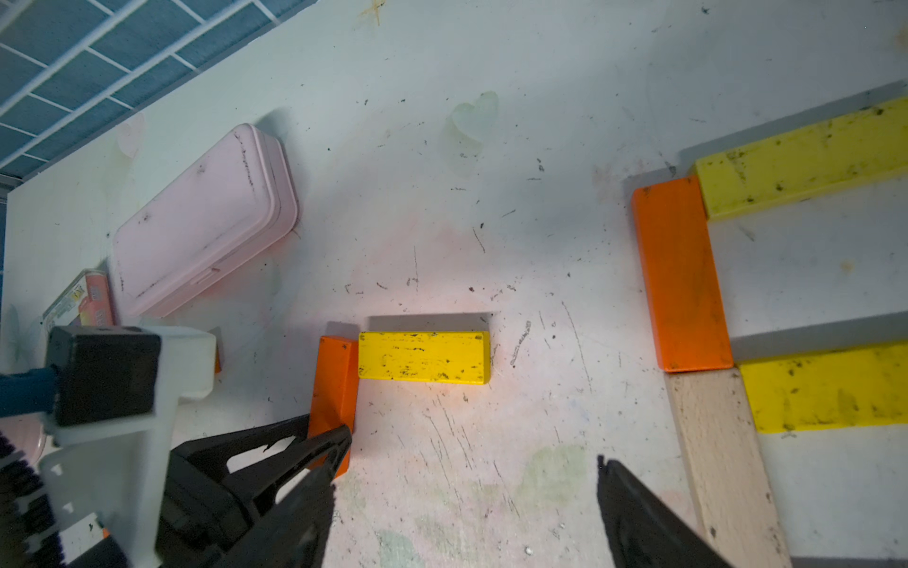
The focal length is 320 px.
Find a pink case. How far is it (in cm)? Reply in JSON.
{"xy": [225, 209], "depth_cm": 25.6}
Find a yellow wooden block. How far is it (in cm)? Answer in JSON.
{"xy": [805, 385], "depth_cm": 13.8}
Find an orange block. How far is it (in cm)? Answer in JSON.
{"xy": [669, 216], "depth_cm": 16.2}
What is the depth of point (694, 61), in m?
0.176
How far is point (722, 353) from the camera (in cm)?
15.0
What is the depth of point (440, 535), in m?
0.206
